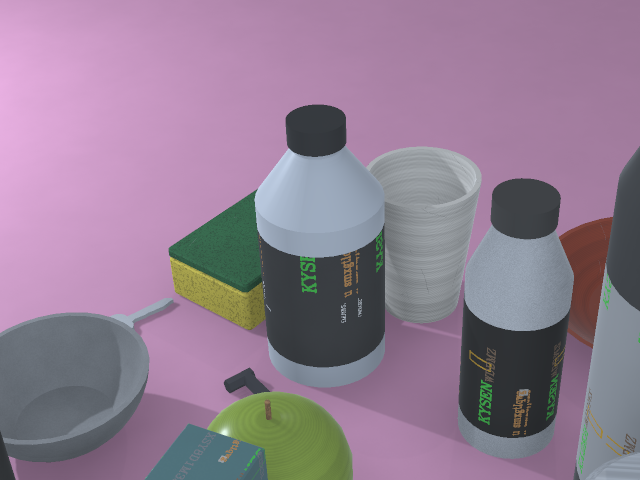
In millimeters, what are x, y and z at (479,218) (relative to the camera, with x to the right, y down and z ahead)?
(108, -15, 687)

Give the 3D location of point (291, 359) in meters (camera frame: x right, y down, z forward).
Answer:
(-0.016, 0.065, 0.554)

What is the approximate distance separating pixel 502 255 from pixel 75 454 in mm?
230

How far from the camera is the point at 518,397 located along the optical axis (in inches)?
19.14

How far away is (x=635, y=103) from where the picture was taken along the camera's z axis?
0.811 m

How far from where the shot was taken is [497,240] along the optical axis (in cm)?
45.5

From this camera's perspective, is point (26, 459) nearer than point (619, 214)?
No

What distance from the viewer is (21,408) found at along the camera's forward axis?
0.548 m

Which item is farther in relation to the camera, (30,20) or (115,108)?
(30,20)

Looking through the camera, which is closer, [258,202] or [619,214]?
[619,214]

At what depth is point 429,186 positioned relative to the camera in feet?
1.979

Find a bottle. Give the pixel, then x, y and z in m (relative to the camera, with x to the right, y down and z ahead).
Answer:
[515, 324], at (0.089, 0.038, 0.461)

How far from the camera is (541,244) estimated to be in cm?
44.9

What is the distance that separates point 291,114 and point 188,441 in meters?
0.181

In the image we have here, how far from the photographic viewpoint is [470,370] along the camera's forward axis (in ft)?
1.620

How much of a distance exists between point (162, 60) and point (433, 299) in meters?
0.434

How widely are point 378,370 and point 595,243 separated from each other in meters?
0.168

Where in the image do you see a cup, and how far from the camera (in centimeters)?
[426, 231], 55.2 centimeters

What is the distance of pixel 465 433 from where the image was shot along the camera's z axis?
52.0cm
